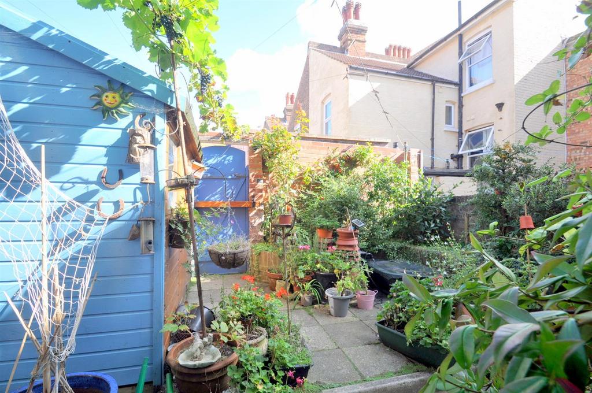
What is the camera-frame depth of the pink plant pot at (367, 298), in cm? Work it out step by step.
Opposite edges: (356, 293), (376, 293)
Real span across the line of sight ≈ 26.4 cm
Span in pixels = 376 - 356 = 20 px
Focal length ≈ 290 px
Distance from the camera = focal length × real span / span in pixels = 290 × 26.4 / 20 = 382.8 cm
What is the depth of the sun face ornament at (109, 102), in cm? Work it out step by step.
Opposite edges: (92, 106), (135, 106)
Real span across the line of sight ≈ 31.8 cm
Span in pixels = 135 - 92 = 43 px
Distance from the camera = focal length × real span / span in pixels = 290 × 31.8 / 43 = 214.5 cm
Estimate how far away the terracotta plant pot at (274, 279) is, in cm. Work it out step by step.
Opposite edges: (273, 271), (273, 291)
Real span across the line of sight ≈ 28.8 cm
Span in pixels = 291 - 271 = 20 px
Distance from the camera = focal length × real span / span in pixels = 290 × 28.8 / 20 = 417.6 cm
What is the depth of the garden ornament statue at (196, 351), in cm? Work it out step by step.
Opposite edges: (178, 356), (221, 356)
Real span across the line of sight ≈ 28.9 cm
Span in pixels = 221 - 178 = 43 px
Distance from the camera = focal length × real span / span in pixels = 290 × 28.9 / 43 = 194.9 cm
